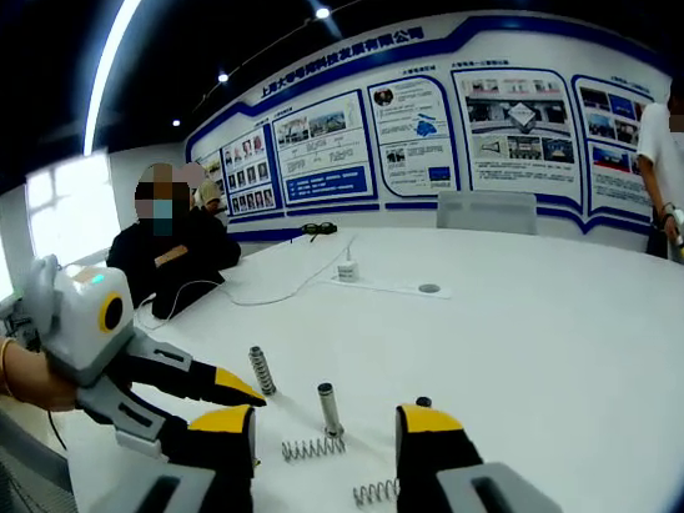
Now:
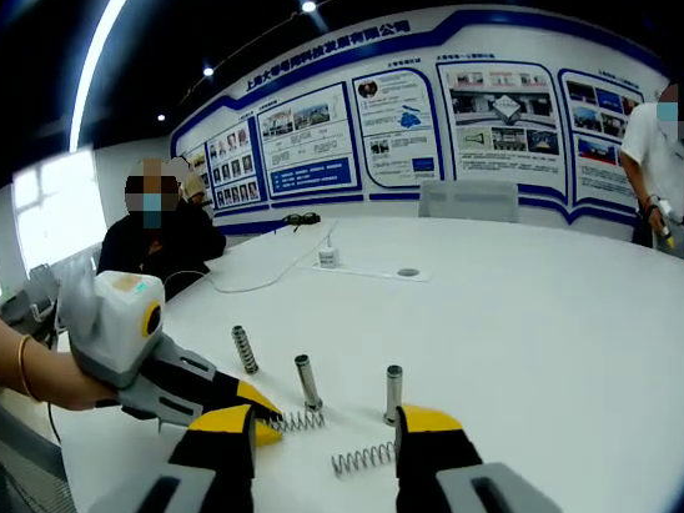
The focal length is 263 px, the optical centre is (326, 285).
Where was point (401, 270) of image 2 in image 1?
[422, 285]
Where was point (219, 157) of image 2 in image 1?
[234, 164]
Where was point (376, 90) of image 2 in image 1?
[392, 98]
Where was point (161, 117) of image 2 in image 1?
[176, 123]
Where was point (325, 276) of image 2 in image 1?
[344, 291]
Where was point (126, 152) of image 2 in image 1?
[142, 157]
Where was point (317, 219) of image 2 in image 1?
[334, 228]
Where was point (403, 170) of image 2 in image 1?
[419, 179]
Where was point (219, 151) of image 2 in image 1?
[234, 158]
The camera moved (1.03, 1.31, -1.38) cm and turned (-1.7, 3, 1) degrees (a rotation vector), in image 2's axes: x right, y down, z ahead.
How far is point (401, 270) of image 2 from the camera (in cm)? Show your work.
In image 1: (422, 285)
Lens distortion: small
Corrected for the turn = (422, 285) rotated by (1.7, -3, -1) degrees = (407, 276)
Shift in x = 407 - 401 = 6 px, too small to triangulate
Estimated depth ~ 49.6 cm
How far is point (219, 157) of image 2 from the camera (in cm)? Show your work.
In image 1: (234, 164)
Lens distortion: too large to triangulate
Estimated depth ~ 311.6 cm
